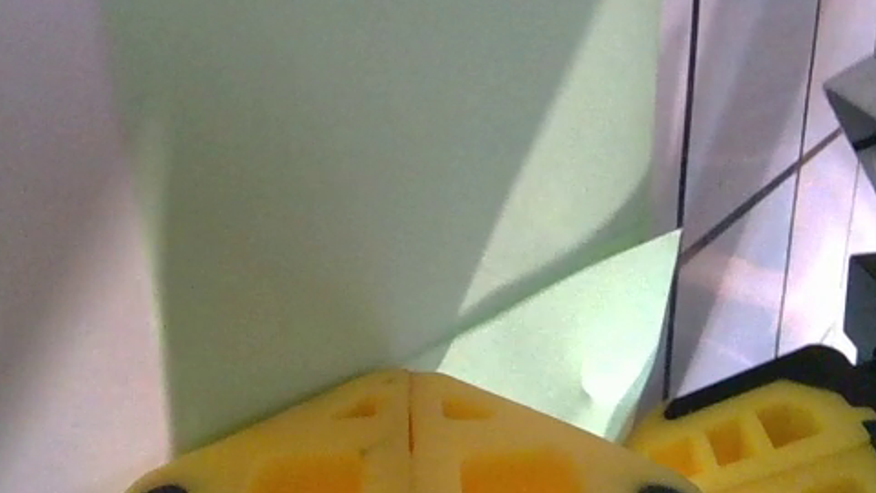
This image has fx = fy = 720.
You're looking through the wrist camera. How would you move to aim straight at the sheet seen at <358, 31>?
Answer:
left by 0.5 centimetres; up by 4.7 centimetres
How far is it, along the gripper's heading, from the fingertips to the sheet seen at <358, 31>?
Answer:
approx. 1.1 centimetres
